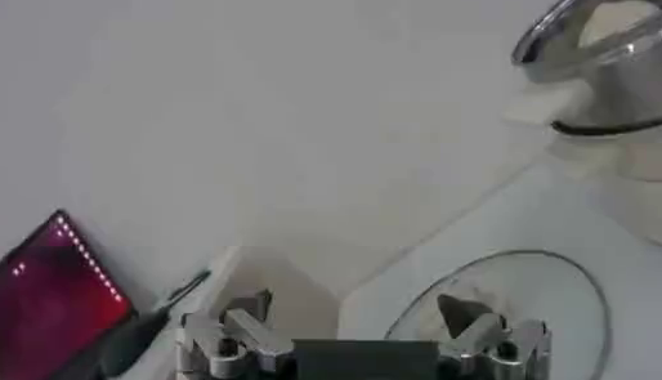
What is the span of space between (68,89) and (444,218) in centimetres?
65.9

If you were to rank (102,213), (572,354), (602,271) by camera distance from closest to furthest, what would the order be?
(572,354), (602,271), (102,213)

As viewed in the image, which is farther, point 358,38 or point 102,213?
point 102,213

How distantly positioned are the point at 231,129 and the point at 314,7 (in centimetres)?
23.1

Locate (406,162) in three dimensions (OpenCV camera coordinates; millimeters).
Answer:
(124, -44, 699)

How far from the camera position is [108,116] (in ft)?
2.311

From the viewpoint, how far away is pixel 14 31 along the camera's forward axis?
671 mm

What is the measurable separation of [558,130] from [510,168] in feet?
1.033

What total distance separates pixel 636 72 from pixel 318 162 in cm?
48.3

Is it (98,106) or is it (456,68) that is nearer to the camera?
(456,68)

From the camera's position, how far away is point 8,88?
701 mm

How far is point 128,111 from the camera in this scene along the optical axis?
2.296ft

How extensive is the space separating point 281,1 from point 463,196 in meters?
0.420

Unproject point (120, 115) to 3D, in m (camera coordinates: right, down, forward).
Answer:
(-0.347, -0.123, 0.703)

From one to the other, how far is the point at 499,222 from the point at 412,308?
181 millimetres

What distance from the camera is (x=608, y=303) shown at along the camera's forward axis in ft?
1.284

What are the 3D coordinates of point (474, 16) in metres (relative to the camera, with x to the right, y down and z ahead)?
(0.208, -0.252, 0.614)

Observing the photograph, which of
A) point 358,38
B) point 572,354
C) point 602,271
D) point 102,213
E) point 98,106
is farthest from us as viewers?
point 102,213

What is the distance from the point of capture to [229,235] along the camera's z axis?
76.3 centimetres

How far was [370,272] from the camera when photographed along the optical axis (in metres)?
0.774

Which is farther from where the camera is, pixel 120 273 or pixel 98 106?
pixel 120 273

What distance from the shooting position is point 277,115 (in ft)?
2.250

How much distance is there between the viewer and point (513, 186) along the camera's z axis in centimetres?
67.7
